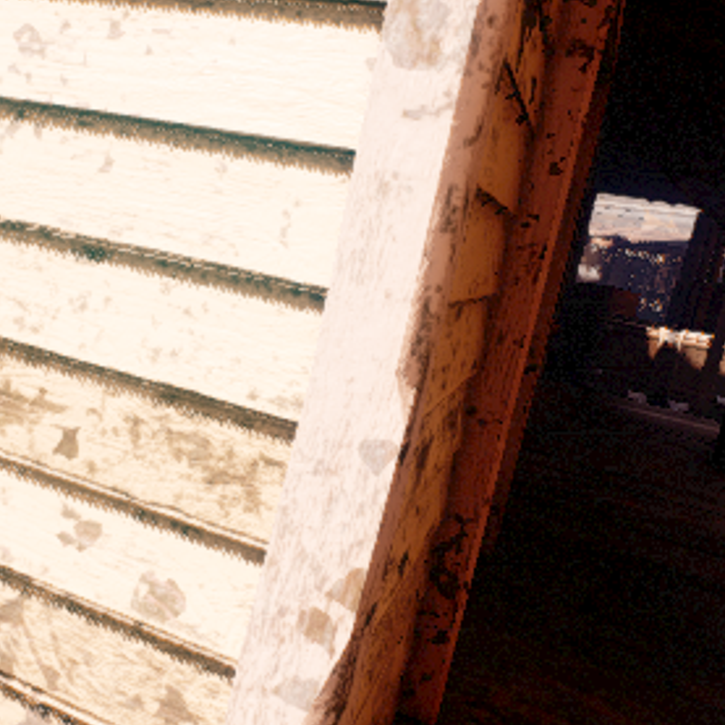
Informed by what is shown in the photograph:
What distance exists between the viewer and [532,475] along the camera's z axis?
19.5 feet

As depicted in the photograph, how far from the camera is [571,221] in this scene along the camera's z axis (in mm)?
3909

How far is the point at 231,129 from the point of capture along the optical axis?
1.30 m

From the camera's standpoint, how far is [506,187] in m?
1.99

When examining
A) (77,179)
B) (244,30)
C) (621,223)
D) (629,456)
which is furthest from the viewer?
(621,223)

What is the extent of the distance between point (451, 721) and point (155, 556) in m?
1.52

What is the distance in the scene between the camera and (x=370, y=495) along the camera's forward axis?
129 cm

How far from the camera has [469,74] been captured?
3.97 ft

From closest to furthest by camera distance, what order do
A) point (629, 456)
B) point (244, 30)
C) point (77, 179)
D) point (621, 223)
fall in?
point (244, 30) → point (77, 179) → point (629, 456) → point (621, 223)

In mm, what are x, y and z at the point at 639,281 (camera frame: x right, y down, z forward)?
(9512, -2961, 31935)

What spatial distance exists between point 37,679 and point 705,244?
68.2ft

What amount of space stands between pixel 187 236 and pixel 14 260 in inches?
14.1

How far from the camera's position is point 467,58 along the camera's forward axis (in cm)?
120

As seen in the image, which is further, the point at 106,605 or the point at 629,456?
the point at 629,456

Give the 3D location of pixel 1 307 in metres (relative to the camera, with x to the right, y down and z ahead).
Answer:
(-0.66, -0.10, 1.44)

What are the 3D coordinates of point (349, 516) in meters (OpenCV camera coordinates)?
(-0.03, 0.23, 1.30)

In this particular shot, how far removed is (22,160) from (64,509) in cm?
63

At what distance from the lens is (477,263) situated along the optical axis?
1849mm

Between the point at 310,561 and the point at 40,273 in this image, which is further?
the point at 40,273

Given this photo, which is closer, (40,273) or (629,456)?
(40,273)

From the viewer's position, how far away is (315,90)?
4.16ft

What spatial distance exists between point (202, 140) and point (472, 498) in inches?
57.4

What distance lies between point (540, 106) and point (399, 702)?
68.8 inches
